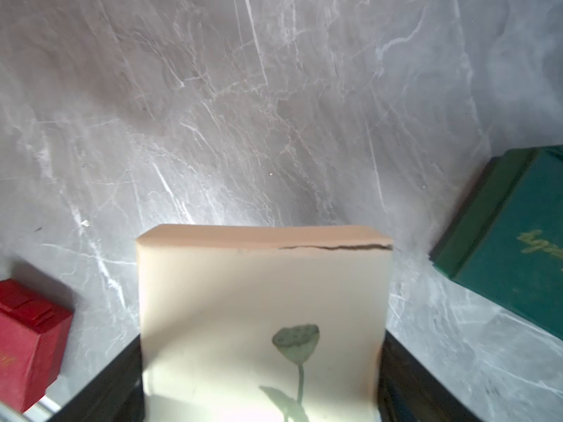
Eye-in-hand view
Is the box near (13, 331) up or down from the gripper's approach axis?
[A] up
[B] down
[B]
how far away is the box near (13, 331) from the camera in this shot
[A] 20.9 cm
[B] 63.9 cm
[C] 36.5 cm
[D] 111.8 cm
[A]
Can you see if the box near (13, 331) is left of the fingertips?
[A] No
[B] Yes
[B]
